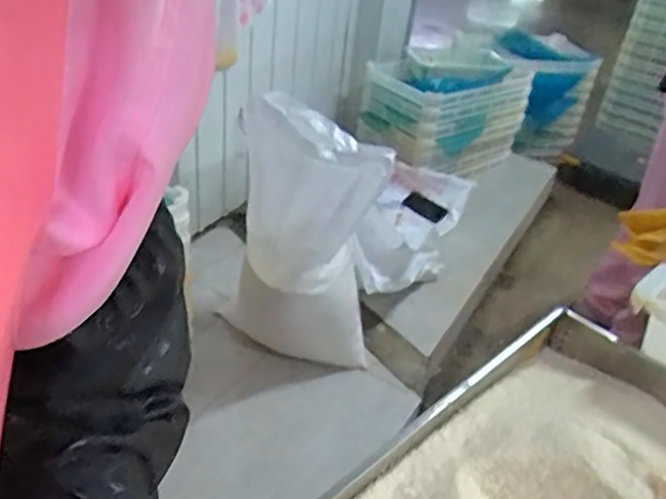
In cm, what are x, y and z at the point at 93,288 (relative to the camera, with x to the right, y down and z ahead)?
(-9.9, 1.6, 25.8)

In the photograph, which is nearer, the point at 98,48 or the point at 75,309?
the point at 98,48

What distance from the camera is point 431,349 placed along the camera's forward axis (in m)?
1.861

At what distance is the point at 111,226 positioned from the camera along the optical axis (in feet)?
0.790

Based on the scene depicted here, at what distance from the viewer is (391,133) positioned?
2465 mm

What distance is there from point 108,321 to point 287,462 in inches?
49.93

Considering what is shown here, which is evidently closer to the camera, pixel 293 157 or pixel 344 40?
pixel 293 157

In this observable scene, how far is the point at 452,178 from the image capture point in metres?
2.280

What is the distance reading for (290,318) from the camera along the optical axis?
5.476 ft

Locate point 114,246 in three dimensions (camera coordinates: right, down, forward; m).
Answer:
(-0.086, -0.001, 0.246)

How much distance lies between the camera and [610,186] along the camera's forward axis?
2492 millimetres

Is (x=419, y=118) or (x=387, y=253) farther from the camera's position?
(x=419, y=118)

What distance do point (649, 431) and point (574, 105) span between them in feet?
7.481

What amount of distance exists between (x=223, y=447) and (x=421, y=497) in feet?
3.373

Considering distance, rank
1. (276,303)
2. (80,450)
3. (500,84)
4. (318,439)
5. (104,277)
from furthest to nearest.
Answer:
(500,84)
(276,303)
(318,439)
(80,450)
(104,277)

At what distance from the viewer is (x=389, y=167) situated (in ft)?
4.384

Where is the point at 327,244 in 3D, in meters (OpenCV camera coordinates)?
(-0.013, -0.010, 1.433)

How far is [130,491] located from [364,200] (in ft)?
3.581

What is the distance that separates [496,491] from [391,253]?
1114mm

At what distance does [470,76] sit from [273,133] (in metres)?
1.288

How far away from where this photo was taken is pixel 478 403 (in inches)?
25.11

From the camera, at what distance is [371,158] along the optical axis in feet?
4.349

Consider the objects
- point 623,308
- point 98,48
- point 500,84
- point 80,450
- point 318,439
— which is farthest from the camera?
point 500,84
